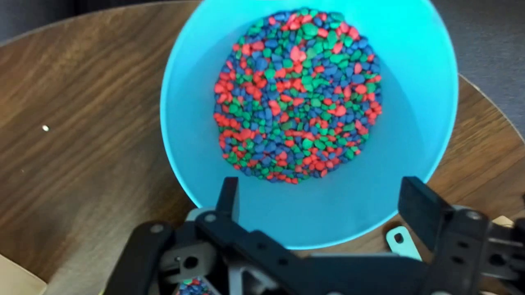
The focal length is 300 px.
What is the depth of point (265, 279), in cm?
8.1
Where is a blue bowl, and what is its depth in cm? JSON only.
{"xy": [314, 214], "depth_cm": 22.9}
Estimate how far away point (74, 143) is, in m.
0.234
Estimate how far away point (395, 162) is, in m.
0.219
